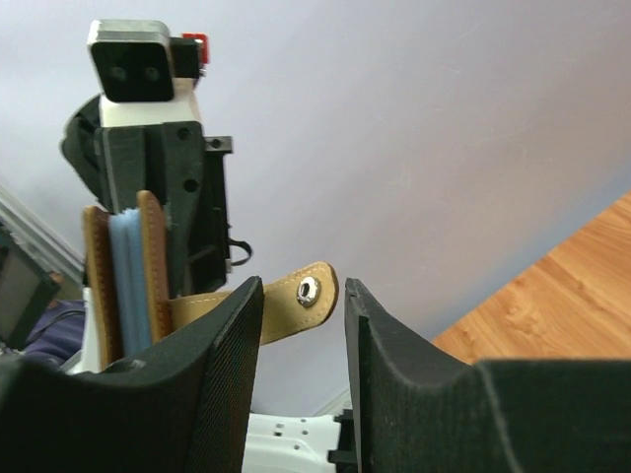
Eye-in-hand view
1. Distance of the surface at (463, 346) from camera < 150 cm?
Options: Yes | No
Yes
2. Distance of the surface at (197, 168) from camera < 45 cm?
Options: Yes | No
Yes
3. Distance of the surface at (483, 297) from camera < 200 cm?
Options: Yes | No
Yes
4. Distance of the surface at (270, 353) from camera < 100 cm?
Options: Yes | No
Yes
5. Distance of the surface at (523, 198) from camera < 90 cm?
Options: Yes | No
Yes
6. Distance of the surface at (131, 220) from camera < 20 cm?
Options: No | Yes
Yes
